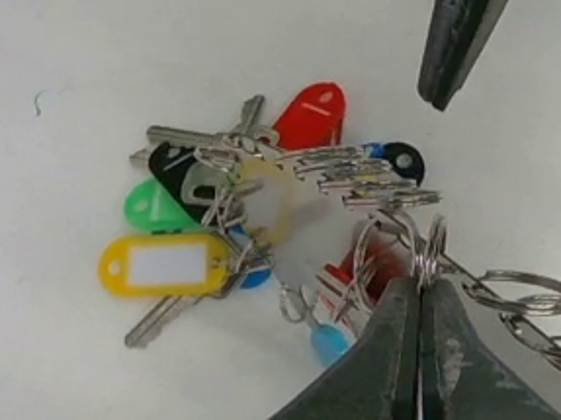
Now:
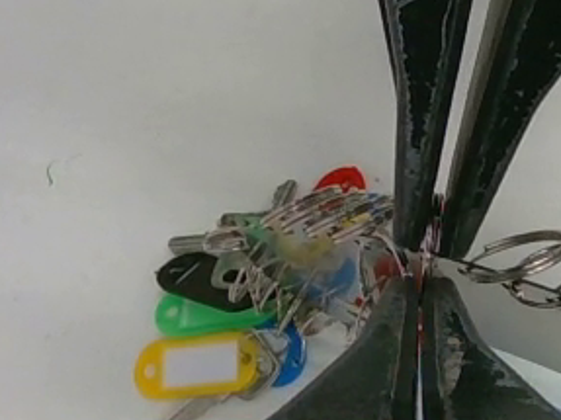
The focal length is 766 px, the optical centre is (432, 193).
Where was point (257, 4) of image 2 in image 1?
out of view
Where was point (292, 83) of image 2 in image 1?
[307, 43]
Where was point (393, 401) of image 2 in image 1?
on the gripper
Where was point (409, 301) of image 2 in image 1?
on the gripper
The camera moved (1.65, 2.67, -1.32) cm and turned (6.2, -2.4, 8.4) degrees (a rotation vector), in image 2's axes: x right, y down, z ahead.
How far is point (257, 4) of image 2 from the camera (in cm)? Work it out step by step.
Match in image 1: out of view, so can't triangulate
Estimated depth ≈ 33.3 cm
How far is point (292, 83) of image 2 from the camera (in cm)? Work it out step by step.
Match in image 1: (307, 43)
Lens distortion: small
With the camera's turn undone = (307, 43) rotated by (-6.2, 2.4, -8.4) degrees = (327, 145)
Disparity in y = 145 − 83 = 62 px
Pixels from centre = 145 − 193 = -48 px
Depth = (focal length × move down − pixels from centre × move ahead) / disparity = (766 × 2.67 − (-48) × (-1.32)) / 62 = (2045.22 − 63.36) / 62 = 1981.86 / 62 = 32.0 cm
